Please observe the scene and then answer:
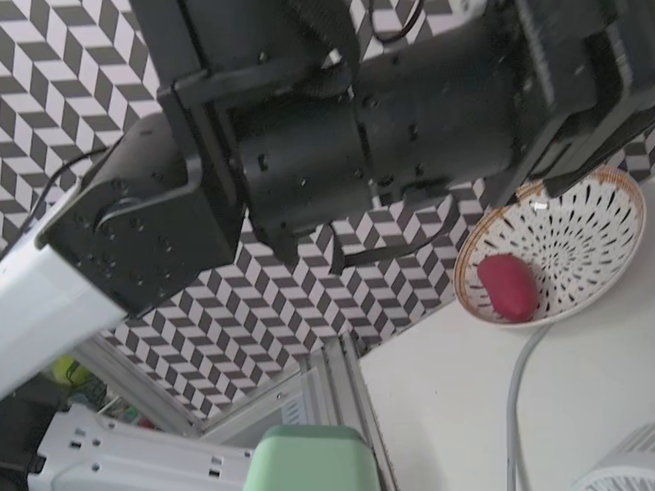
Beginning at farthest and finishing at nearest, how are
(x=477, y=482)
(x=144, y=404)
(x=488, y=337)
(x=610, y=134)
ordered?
(x=144, y=404)
(x=488, y=337)
(x=477, y=482)
(x=610, y=134)

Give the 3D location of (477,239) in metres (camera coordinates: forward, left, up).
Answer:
(0.588, -0.162, 0.003)

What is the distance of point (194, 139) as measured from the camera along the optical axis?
18.0 cm

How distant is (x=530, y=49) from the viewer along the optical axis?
0.18m

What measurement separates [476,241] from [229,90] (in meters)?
0.46

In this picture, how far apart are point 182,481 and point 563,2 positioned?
0.33 meters

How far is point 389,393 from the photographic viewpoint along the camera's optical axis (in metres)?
0.53

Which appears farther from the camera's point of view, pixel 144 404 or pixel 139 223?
pixel 144 404

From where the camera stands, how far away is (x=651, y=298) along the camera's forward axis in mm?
482

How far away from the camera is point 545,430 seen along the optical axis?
1.443 feet

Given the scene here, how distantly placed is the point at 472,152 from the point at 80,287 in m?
0.17

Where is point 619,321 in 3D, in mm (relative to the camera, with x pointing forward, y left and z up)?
(479, -253, -66)

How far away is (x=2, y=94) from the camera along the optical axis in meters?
0.44

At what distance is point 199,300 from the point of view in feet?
1.90

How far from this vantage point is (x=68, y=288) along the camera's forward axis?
209mm

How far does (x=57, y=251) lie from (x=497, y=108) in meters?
0.18

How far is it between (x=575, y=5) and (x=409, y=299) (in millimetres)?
487

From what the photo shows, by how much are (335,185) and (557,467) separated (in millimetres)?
340

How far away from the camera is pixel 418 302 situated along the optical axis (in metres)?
0.64

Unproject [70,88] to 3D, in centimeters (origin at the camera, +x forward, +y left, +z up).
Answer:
(44.7, 25.1, 14.2)

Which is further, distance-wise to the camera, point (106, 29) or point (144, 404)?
point (144, 404)

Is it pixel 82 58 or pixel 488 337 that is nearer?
pixel 82 58

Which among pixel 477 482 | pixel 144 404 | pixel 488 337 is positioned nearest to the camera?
pixel 477 482
